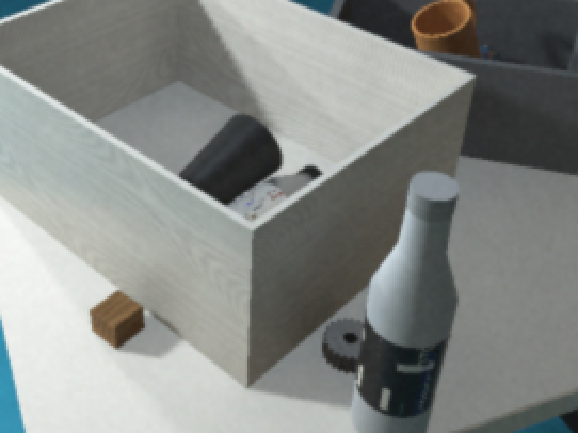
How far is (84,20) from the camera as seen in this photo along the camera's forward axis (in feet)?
2.876

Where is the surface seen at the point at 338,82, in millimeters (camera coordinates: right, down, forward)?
(51, -141, 864)

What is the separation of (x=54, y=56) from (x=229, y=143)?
0.243 m

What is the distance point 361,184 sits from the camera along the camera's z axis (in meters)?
0.675

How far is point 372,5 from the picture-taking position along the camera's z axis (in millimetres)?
1065

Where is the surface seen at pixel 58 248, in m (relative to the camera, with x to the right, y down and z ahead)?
(-0.226, 0.031, 0.797)

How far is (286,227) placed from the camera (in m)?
0.611

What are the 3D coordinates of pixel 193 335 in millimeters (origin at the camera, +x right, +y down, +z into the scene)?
(-82, 100, 704)

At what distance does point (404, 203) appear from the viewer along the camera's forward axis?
0.762 metres

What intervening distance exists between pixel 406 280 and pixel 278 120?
0.438m

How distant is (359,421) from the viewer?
2.139 ft

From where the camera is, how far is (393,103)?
2.717 feet

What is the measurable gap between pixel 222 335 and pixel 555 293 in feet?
1.061

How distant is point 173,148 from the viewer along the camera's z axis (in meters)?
0.931

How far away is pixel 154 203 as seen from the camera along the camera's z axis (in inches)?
25.45
